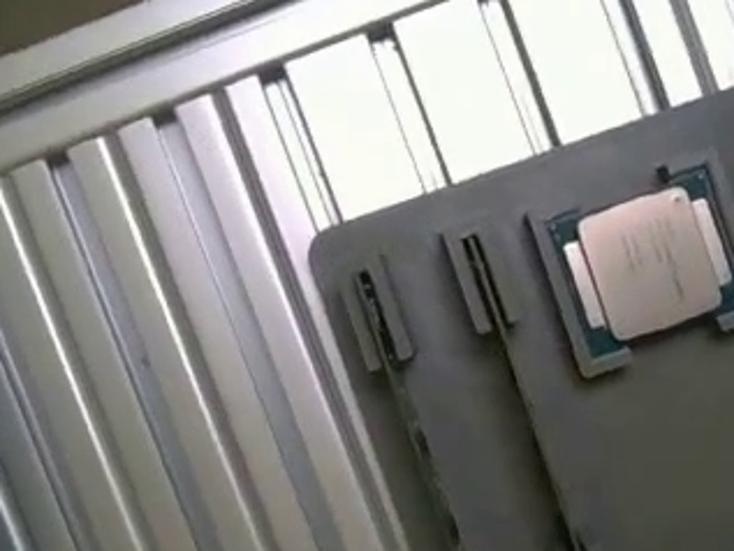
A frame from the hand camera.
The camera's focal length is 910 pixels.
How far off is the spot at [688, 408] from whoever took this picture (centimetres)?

30 centimetres.

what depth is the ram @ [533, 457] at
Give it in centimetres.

30 centimetres.

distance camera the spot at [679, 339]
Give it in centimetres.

30 centimetres.

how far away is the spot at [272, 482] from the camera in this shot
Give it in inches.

12 inches.

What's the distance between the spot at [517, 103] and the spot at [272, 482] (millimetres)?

157 millimetres.

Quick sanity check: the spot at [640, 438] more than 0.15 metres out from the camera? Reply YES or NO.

YES.

